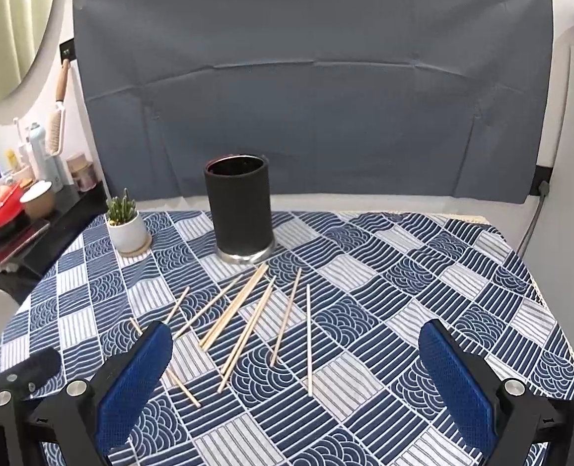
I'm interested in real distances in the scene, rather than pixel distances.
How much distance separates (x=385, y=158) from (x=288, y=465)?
617mm

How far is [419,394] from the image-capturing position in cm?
30.5

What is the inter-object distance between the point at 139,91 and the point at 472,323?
81.3 centimetres

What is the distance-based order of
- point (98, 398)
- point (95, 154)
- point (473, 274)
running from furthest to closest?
point (95, 154), point (473, 274), point (98, 398)

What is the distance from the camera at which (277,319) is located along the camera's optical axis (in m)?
0.426

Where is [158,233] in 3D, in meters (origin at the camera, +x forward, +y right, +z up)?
(0.623, -0.280, 0.000)

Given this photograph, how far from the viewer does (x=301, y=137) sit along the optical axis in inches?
25.39

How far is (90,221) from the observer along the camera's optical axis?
70.0 cm

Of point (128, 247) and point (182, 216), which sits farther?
point (182, 216)

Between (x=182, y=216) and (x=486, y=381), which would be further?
(x=182, y=216)

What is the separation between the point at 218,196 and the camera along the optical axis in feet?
1.564

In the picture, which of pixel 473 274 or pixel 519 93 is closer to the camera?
pixel 473 274

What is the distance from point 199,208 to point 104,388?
738mm

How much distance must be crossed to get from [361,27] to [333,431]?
674mm

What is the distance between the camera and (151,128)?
2.149ft

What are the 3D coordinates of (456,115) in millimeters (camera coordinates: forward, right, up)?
(573, 377, 266)

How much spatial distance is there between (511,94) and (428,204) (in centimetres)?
36.1

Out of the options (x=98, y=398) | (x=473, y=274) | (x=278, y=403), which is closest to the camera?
(x=98, y=398)

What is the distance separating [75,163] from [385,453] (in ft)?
2.936

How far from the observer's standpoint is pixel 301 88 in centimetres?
58.4

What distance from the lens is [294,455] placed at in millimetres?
258

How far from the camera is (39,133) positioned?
2.045 feet

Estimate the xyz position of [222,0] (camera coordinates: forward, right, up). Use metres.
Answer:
(0.485, -0.135, 0.479)
